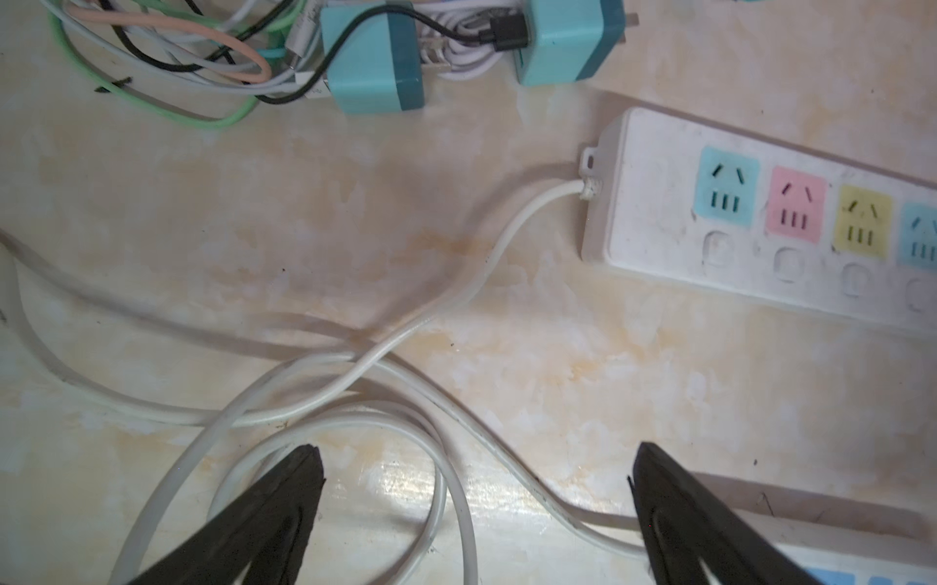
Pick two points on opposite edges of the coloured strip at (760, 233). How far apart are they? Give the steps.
True size ≈ 7.7 cm
Edges: (747, 295), (780, 145)
Apparent size = √((780 − 747)² + (295 − 145)²) = 154 px
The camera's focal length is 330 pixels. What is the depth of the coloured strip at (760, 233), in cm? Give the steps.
Distance = focal length × true size / apparent size = 330 × 7.7 / 154 = 16.5 cm
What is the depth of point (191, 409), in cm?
16.6
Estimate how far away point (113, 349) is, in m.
0.162
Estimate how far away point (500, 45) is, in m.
0.159
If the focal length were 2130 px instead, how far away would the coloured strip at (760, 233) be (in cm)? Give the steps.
Distance = focal length × true size / apparent size = 2130 × 7.7 / 154 = 106.5 cm
